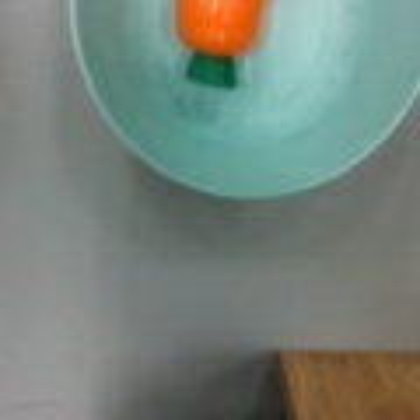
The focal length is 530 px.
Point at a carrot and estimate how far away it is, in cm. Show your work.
Location: (218, 26)
Endpoints: (183, 43), (253, 43)
Size in pixels = 253 - 183 = 70 px
True size ≈ 2.7 cm
Distance from the camera = focal length × true size / size in pixels = 530 × 2.7 / 70 = 20.4 cm
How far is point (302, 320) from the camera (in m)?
0.276
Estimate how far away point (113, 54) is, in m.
0.209
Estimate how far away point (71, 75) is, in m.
0.234
